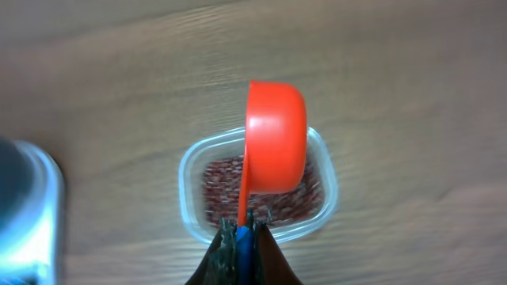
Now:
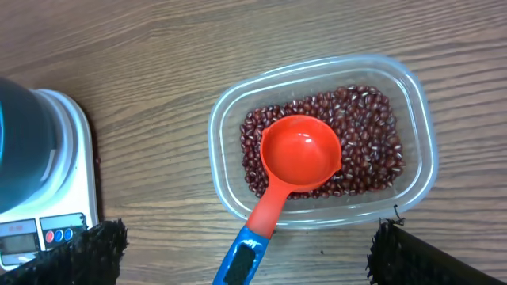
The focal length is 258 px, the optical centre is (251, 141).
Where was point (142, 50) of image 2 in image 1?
[120, 115]
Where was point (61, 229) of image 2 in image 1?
[10, 283]
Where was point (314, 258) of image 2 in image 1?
hidden
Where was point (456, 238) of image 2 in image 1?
[365, 256]
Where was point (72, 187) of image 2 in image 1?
[34, 235]
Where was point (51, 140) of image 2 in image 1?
[25, 187]
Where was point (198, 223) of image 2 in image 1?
[160, 263]
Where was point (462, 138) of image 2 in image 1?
[360, 181]
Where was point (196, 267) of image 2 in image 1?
out of view
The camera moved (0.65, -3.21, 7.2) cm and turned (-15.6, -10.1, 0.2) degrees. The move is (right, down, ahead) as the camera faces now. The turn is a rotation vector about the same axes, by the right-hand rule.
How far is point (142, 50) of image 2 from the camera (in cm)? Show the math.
Same point in image 1: (120, 115)
Lens distortion: small
With the camera's turn undone = (120, 115) rotated by (15.6, 10.1, -0.2) degrees = (167, 45)
Disparity in x = 167 - 142 = 25 px
Pixels from centre = 167 - 251 = -84 px
Depth = (focal length × move right - pixels from centre × move ahead) / disparity = (258 × 0.65 - (-84) × 7.2) / 25 = (167.7 - (-604.8)) / 25 = 772.5 / 25 = 30.9 cm
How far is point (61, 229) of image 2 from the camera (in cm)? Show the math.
Same point in image 1: (10, 283)
Lens distortion: small
With the camera's turn undone = (10, 283) rotated by (15.6, 10.1, -0.2) degrees = (101, 191)
Disparity in x = 101 - 61 = 40 px
Pixels from centre = 101 - 251 = -150 px
Depth = (focal length × move right - pixels from centre × move ahead) / disparity = (258 × 0.65 - (-150) × 7.2) / 40 = (167.7 - (-1080)) / 40 = 1247.7 / 40 = 31.2 cm
